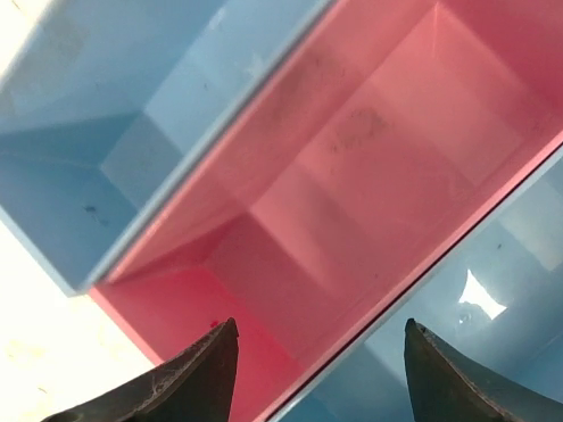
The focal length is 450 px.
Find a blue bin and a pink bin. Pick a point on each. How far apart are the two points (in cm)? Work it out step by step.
Blue bin: pixel (124, 88), depth ~ 19.6 cm
Pink bin: pixel (414, 108), depth ~ 19.2 cm
Offset in the image plane ~ 12.9 cm
Depth offset = 19.6 - 19.2 = 0.4 cm
Total distance = sqrt(offset in the image plane**2 + depth offset**2) = sqrt(12.9**2 + 0.4**2) = 12.9 cm
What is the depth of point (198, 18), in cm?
19.7
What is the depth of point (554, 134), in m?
0.126
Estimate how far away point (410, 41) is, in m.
0.188
